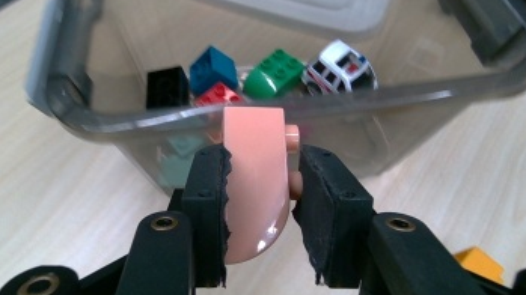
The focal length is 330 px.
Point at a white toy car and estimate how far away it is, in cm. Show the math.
Pixel: (339, 72)
Edges: (305, 71), (368, 62)
Size in the image = sqrt((368 - 305)**2 + (71 - 62)**2) = 64 px
Physical size ~ 5.0 cm
Distance = focal length * physical size / size in the image = 330 * 5.0 / 64 = 25.8 cm
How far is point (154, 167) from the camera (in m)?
0.207
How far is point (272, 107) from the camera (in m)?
0.125
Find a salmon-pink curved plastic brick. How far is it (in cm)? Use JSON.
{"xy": [259, 139], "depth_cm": 11.7}
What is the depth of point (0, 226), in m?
0.253
